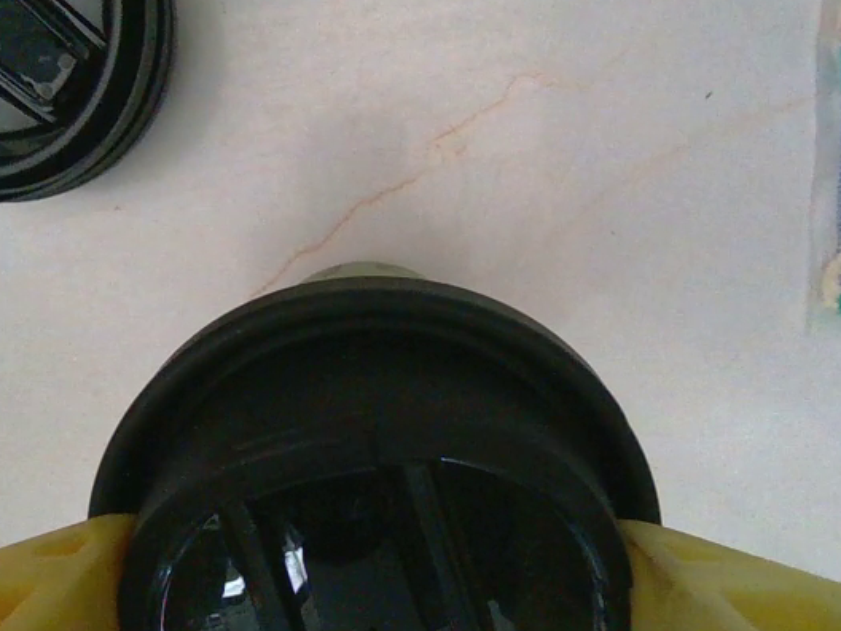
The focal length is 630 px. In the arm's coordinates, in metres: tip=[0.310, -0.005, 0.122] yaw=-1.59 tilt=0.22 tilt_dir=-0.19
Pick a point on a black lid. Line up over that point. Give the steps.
Black lid: at (15, 59)
Spot straight below the gripper: (377, 550)
Gap right in the picture ≈ -0.086 m
Gap up in the picture ≈ 0.081 m
Picture right, in the arm's axes = (cos(yaw), sin(yaw)) = (cos(-1.59), sin(-1.59)) = (-0.019, -1.000)
Picture up, in the arm's axes = (-sin(yaw), cos(yaw)) = (1.000, -0.019)
Move = gap right * picture right + gap up * picture up = -0.086 * (-0.019, -1.000) + 0.081 * (1.000, -0.019) = (0.083, 0.084) m
New position = tip + move = (0.310, -0.005) + (0.083, 0.084) = (0.393, 0.079) m
Length of the move = sqrt(0.083^2 + 0.084^2) = 0.118 m
Lined up to begin with (within 0.02 m)? 0.118 >= 0.02, so no
